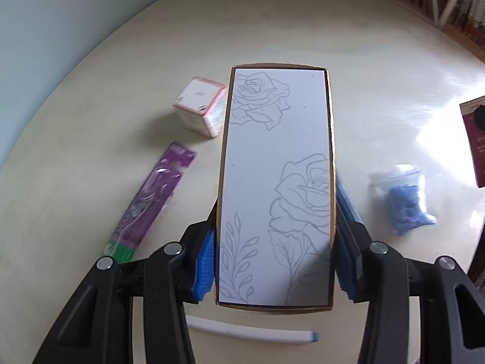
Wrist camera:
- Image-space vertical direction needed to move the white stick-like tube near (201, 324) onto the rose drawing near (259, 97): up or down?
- up
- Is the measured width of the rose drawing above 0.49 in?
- yep
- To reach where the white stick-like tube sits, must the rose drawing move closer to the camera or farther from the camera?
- farther
